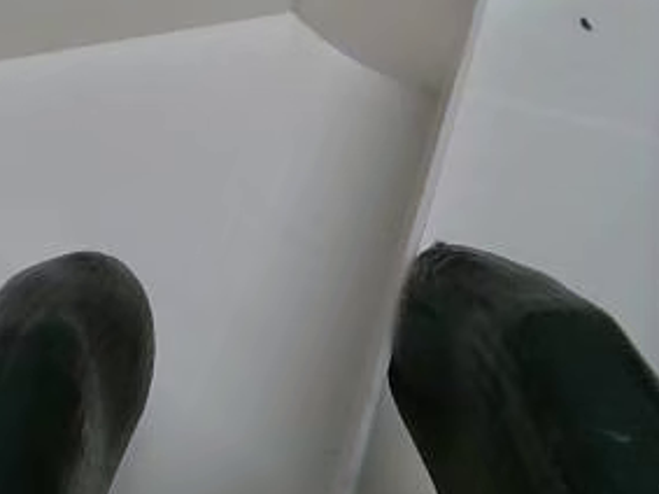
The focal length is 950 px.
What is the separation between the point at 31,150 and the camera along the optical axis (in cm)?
15.2

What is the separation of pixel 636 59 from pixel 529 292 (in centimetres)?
10.8

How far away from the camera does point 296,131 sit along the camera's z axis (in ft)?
0.521

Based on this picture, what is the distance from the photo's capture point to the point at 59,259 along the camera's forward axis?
0.312 feet

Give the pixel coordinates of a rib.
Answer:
(408,264)

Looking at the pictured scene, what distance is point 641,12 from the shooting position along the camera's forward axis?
18.3cm

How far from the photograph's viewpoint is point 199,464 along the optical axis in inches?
4.60

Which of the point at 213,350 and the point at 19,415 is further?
the point at 213,350

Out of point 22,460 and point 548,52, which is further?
point 548,52

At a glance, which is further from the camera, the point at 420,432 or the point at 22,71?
the point at 22,71

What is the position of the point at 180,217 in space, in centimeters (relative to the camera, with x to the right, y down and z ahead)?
(-2.3, -0.4, 14.6)

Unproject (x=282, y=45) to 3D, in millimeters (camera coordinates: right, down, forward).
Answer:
(-8, -36, 171)

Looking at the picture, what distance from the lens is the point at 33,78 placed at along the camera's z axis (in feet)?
0.531

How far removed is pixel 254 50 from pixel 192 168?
0.099 feet

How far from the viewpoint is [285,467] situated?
118 mm

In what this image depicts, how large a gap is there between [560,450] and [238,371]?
0.221 ft

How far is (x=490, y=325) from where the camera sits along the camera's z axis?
78mm

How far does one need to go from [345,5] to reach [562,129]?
0.042 meters
